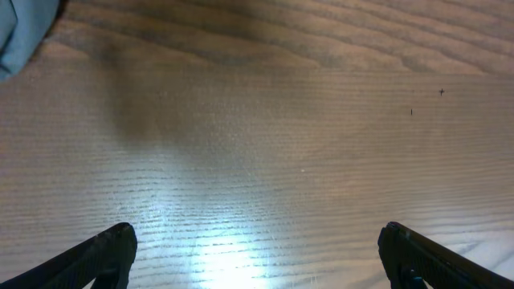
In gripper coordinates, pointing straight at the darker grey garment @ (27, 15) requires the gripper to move up.
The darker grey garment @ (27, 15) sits 16.0 centimetres from the gripper's fingertips.
